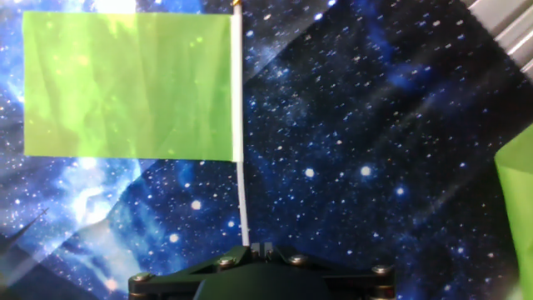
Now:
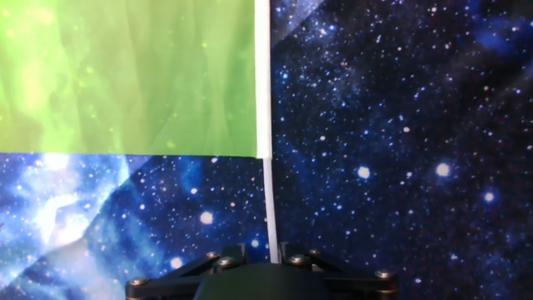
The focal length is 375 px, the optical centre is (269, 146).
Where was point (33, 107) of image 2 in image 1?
[73, 124]
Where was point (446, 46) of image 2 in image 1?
[367, 83]
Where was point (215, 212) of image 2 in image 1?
[202, 200]
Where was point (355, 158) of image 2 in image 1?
[303, 162]
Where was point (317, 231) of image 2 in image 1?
[276, 215]
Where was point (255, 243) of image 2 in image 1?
[231, 224]
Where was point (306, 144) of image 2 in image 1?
[268, 152]
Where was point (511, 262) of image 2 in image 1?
[417, 239]
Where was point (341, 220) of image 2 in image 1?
[293, 207]
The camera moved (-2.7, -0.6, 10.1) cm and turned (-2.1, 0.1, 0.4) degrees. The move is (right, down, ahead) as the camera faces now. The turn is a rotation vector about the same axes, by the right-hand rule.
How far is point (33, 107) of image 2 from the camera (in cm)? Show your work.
In image 1: (73, 124)
Lens distortion: small
With the camera's turn undone = (73, 124) rotated by (2.1, -0.1, -0.4) degrees = (71, 112)
Parallax in x = 71 − 33 = 38 px
Pixels from centre = 71 − 269 = -198 px
Depth = (focal length × move right − pixels from centre × move ahead) / parallax = (375 × (-2.7) − (-198) × 10.1) / 38 = (-1012.5 − (-1999.8)) / 38 = 987.3 / 38 = 26.0 cm
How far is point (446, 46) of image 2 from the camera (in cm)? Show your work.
In image 1: (367, 83)
Lens distortion: small
With the camera's turn undone = (367, 83) rotated by (2.1, -0.1, -0.4) degrees = (366, 68)
Parallax in x = 366 − 446 = -80 px
Pixels from centre = 366 − 269 = 97 px
Depth = (focal length × move right − pixels from centre × move ahead) / parallax = (375 × (-2.7) − 97 × 10.1) / (-80) = (-1012.5 − 979.7) / (-80) = -1992.2 / (-80) = 24.9 cm
